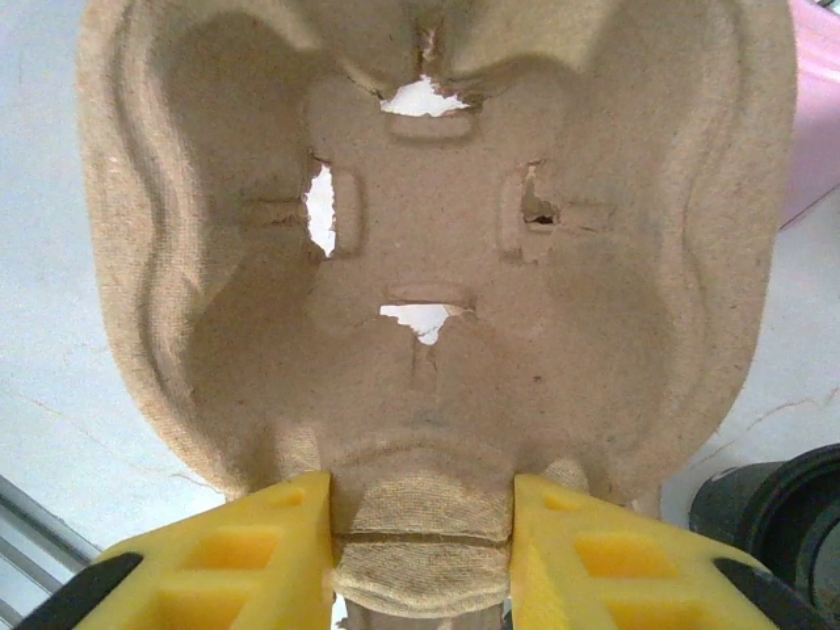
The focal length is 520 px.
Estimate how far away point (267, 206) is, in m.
0.097
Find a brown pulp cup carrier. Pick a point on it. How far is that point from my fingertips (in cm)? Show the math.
Where the fingertips would meet: pixel (424, 499), depth ≈ 9.4 cm
Brown pulp cup carrier: pixel (591, 210), depth ≈ 10.0 cm
Ahead = object depth - fingertip depth = 10.0 - 9.4 = 0.6 cm
Right of the fingertips ≈ 3.2 cm
Down from the fingertips ≈ -5.4 cm
Distance = sqrt(ahead^2 + right^2 + down^2) = sqrt(0.6^2 + 3.2^2 + (-5.4)^2) = 6.3 cm
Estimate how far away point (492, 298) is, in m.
0.118
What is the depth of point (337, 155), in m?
0.112
